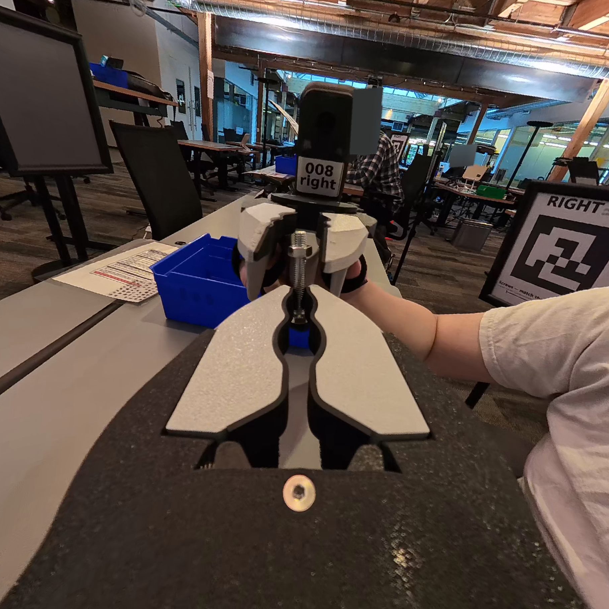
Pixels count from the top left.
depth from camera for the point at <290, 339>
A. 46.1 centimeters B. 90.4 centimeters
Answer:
A
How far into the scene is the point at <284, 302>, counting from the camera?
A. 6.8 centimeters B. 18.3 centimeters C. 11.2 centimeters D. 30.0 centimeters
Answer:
C
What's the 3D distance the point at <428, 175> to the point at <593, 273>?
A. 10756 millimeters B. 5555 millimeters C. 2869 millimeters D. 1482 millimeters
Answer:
D
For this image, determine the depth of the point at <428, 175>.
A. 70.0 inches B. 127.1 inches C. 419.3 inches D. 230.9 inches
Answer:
A
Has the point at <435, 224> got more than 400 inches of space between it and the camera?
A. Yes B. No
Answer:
B
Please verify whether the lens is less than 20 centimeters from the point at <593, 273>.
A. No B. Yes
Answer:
A
